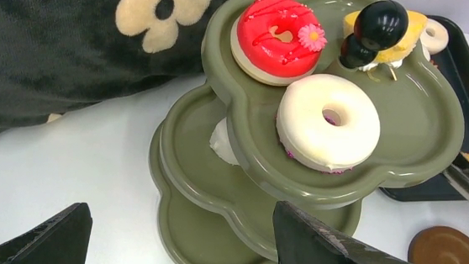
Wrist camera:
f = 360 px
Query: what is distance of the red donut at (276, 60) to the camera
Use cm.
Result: 25 cm.
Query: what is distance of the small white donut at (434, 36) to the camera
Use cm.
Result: 62 cm.
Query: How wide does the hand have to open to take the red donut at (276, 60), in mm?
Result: Somewhere near 65 mm.
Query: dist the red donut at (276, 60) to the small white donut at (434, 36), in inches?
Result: approx 21 in
